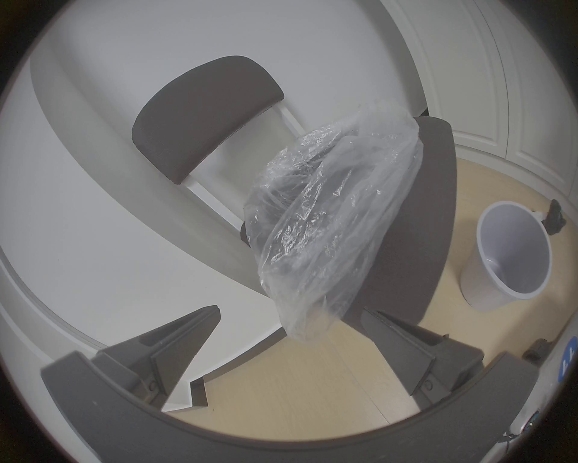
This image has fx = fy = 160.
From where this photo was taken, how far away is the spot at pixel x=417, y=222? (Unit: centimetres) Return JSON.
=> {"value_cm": 12.1}
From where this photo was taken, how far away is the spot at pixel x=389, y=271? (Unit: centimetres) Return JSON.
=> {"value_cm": 11.5}
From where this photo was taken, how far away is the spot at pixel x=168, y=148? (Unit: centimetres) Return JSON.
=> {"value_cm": 24.3}
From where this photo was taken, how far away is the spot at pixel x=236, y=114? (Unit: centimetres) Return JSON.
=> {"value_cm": 29.9}
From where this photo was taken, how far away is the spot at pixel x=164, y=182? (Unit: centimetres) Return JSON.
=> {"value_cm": 38.4}
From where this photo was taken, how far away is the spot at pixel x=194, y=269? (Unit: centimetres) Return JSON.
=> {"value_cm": 29.7}
